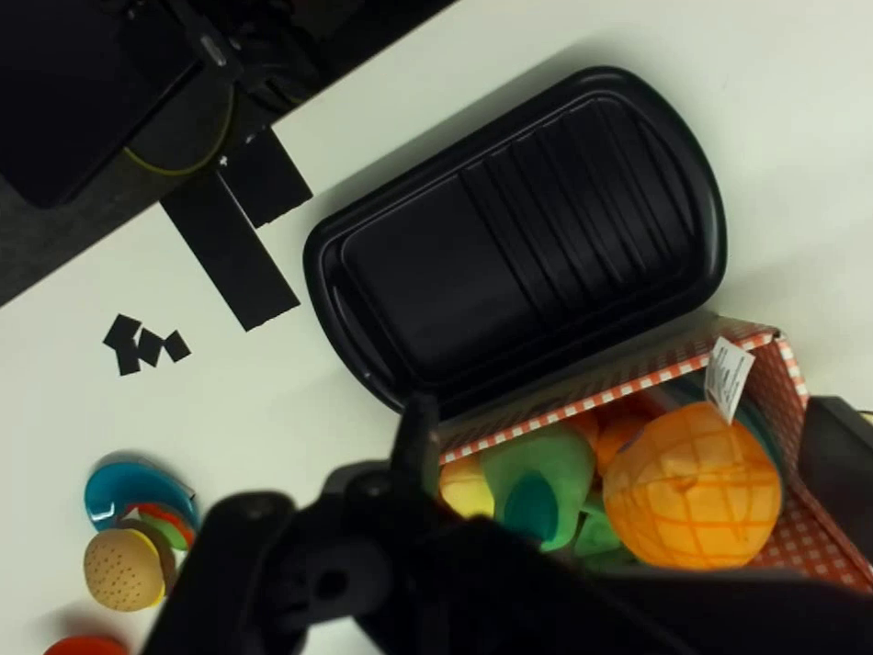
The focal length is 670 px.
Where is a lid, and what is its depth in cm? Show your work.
Position in the image: (538, 244)
Opposite edges: (339, 355), (702, 153)
Size in the image = √((702 − 339)² + (355 − 153)²) = 415 px
Actual size ≈ 25.6 cm
Depth = focal length × actual size / size in the image = 670 × 25.6 / 415 = 41.3 cm
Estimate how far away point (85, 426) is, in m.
0.539
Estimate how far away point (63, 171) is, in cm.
44.3
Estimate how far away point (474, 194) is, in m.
0.427
